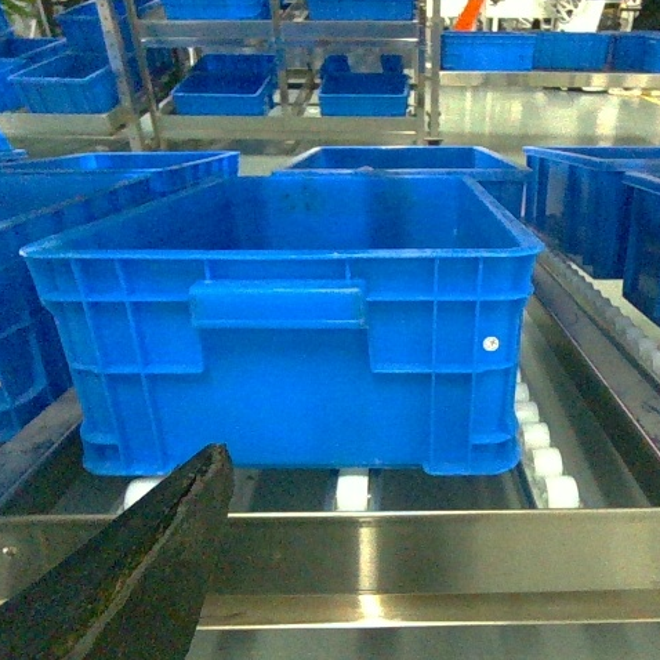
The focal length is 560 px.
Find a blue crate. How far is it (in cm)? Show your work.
Location: (322, 318)
Endpoints: (58, 325), (519, 325)
Span in pixels = 519 - 58 = 461 px
Real span ~ 29.3 cm
Distance from the camera = focal length * real span / span in pixels = 560 * 29.3 / 461 = 35.6 cm
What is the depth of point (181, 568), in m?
0.081
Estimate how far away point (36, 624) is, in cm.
6.1
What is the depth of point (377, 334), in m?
0.345
